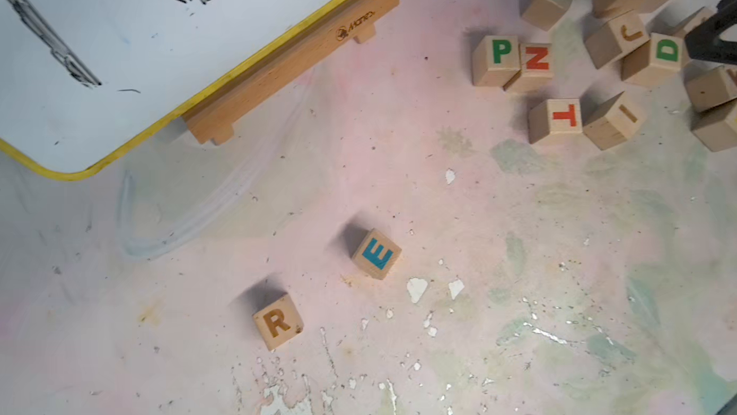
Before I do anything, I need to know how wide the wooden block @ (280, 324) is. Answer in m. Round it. 0.03 m
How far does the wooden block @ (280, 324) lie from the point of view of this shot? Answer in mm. 277 mm
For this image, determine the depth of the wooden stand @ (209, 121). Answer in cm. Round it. 26 cm
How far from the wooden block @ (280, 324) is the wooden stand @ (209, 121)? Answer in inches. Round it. 6 in
